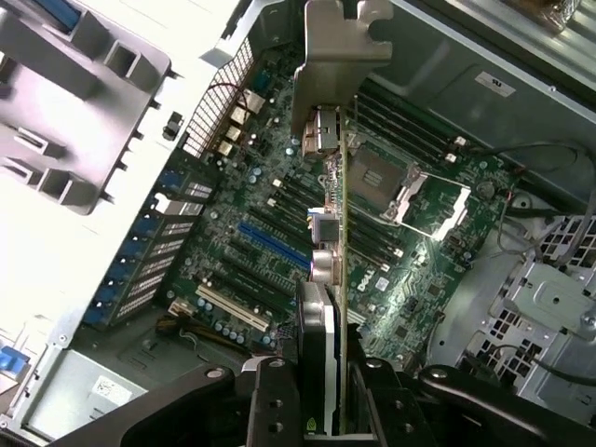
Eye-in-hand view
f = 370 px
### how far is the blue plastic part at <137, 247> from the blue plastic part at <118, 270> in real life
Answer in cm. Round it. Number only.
2

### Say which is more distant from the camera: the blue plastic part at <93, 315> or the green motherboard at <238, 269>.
green motherboard

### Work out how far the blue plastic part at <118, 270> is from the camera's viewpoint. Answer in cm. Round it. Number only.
28

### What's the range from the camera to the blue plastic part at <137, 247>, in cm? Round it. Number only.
29

